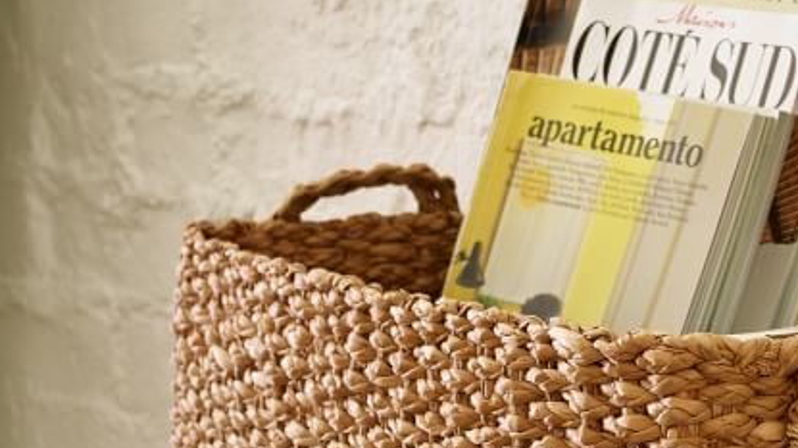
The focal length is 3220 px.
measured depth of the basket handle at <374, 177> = 2.04 meters
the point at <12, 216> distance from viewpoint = 2.72 meters
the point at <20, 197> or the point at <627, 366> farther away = the point at <20, 197>
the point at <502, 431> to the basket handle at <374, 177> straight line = 0.41 meters
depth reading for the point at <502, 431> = 1.67 meters
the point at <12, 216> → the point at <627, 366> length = 1.25 meters
